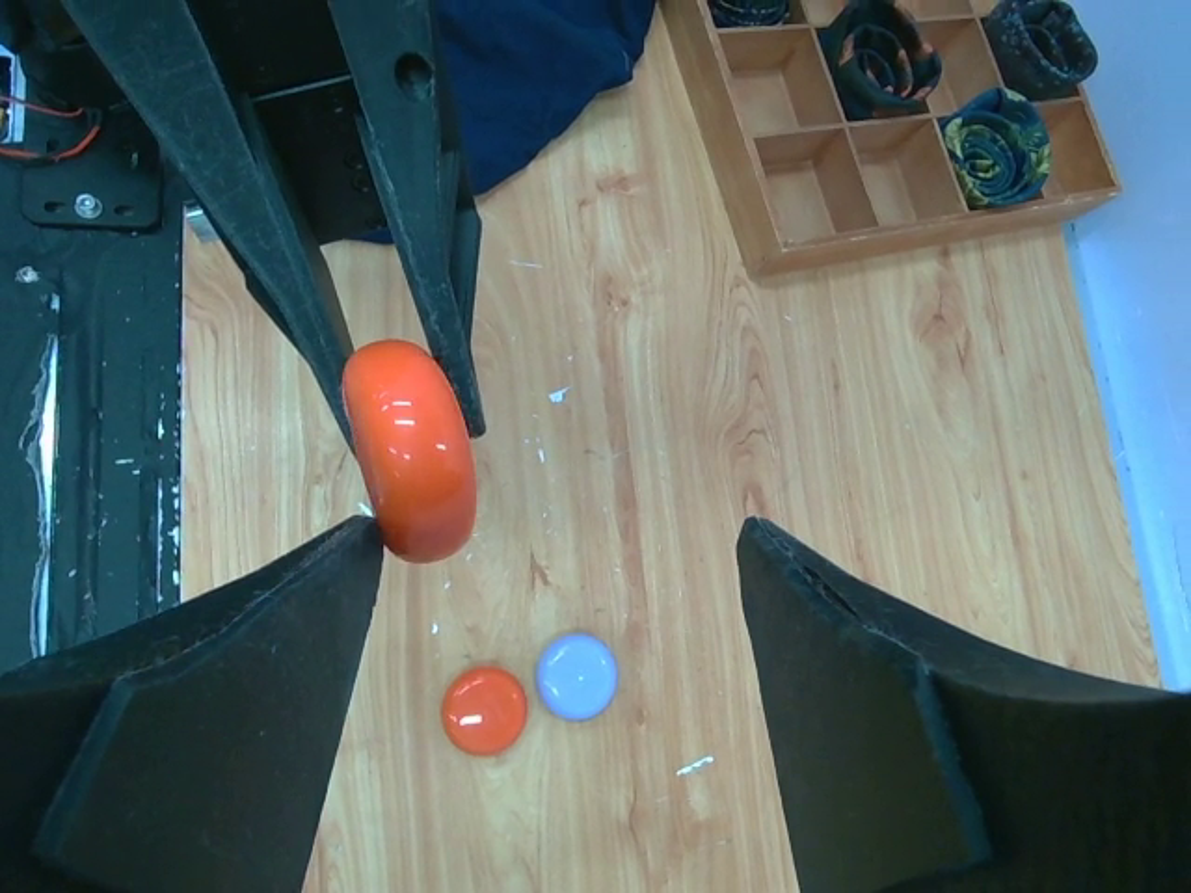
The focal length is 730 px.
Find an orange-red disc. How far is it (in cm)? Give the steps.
Position in the image: (486, 707)
Opposite edges: (484, 666), (484, 754)
Apparent size = 754 − 666 = 88 px
Physical size ≈ 4.8 cm
Distance from the camera = focal length × physical size ÷ apparent size = 730 × 4.8 ÷ 88 = 39.8 cm
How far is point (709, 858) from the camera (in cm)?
44.9
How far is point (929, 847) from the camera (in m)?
0.071
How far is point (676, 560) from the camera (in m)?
0.482
